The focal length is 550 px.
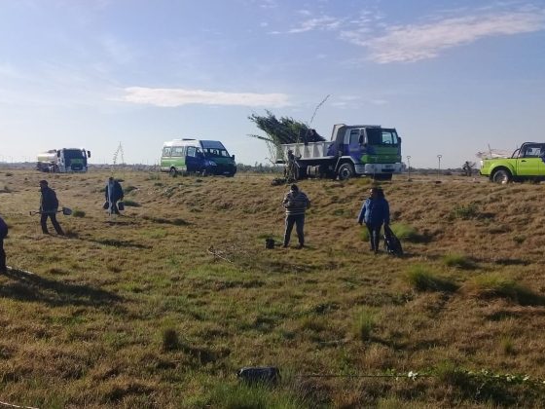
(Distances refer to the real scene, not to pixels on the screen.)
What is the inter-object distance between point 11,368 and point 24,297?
3.19 metres

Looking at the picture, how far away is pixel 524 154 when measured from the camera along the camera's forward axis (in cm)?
1978

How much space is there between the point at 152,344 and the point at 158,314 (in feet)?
4.71

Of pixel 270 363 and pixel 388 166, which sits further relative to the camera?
pixel 388 166

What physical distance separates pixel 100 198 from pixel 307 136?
470 inches

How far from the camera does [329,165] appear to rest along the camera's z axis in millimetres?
25251

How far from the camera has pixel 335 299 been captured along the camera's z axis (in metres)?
9.33

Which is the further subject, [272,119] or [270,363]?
[272,119]

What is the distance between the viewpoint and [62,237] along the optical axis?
1502 cm

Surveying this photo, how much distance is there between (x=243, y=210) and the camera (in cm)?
2275

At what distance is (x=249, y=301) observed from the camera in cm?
891

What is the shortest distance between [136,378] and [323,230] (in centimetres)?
1260

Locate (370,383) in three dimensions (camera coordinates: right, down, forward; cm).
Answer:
(102, 186, 581)

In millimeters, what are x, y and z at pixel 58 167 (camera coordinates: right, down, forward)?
(-20128, -3442, 50938)

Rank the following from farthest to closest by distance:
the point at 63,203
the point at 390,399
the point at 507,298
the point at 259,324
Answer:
the point at 63,203 > the point at 507,298 > the point at 259,324 > the point at 390,399

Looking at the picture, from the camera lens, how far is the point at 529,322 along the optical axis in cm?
849

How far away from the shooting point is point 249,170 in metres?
69.6

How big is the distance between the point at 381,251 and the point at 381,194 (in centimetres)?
146

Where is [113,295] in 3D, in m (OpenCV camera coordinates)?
(-2.56, 1.47, 8.75)

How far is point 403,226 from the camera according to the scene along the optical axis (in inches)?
638

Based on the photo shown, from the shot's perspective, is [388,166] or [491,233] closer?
[491,233]

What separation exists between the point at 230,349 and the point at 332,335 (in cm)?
158

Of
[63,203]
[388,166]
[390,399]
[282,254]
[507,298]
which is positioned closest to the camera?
[390,399]
